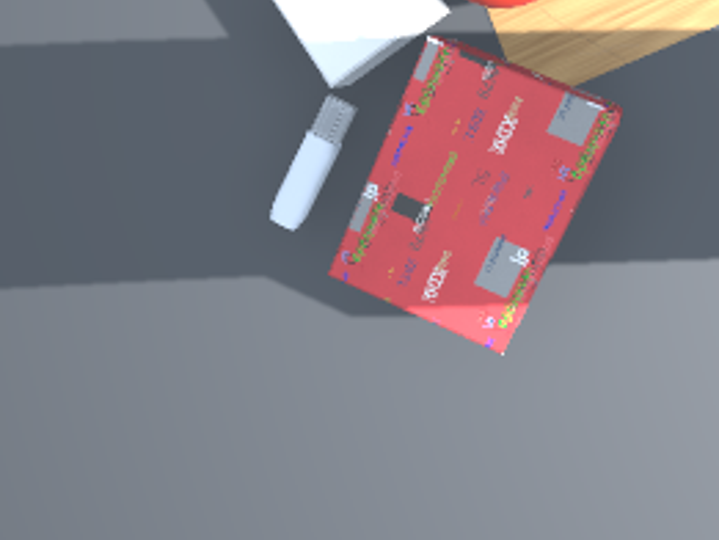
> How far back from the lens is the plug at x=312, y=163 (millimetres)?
436 millimetres
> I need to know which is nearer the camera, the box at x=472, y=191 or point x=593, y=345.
The box at x=472, y=191
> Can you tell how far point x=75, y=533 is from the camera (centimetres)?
50.7 centimetres
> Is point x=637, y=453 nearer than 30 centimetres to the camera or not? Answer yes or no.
No
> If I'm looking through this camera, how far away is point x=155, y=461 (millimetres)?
490 millimetres
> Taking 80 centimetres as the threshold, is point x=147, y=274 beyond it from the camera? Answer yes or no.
No
